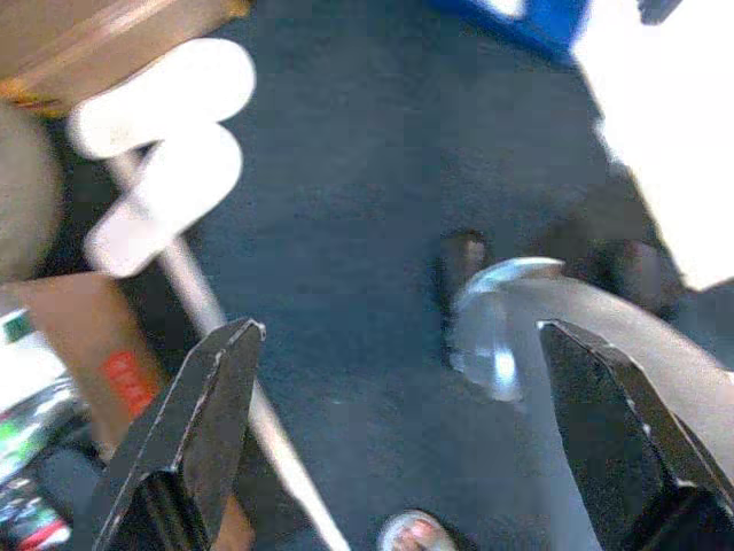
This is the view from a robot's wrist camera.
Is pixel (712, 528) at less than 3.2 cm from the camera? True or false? False
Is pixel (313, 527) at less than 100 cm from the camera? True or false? True
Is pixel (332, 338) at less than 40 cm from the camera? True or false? False
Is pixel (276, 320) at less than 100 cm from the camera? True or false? True
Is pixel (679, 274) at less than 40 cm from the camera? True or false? False
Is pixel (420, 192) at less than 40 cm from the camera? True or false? False
